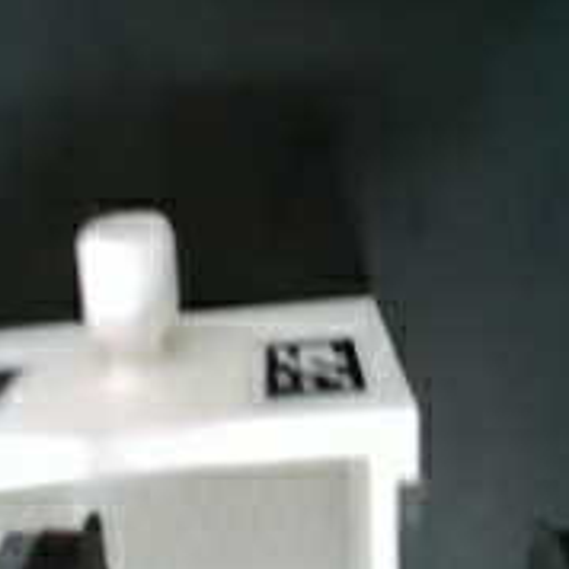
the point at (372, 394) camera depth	98 mm
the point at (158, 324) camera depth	104 mm
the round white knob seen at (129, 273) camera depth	99 mm
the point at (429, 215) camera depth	131 mm
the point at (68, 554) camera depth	74 mm
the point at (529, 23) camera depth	124 mm
